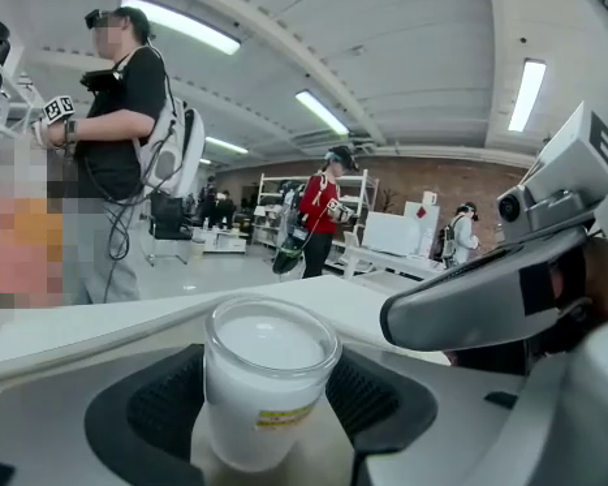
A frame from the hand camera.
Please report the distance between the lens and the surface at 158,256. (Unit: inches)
Roughly 97.8 in
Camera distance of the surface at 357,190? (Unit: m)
Roughly 4.198 m
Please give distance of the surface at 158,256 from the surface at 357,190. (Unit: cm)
Roughly 399.2 cm
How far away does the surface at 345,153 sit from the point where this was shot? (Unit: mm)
Roughly 1462 mm
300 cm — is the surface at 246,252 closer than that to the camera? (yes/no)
No
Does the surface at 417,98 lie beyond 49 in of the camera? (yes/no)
Yes
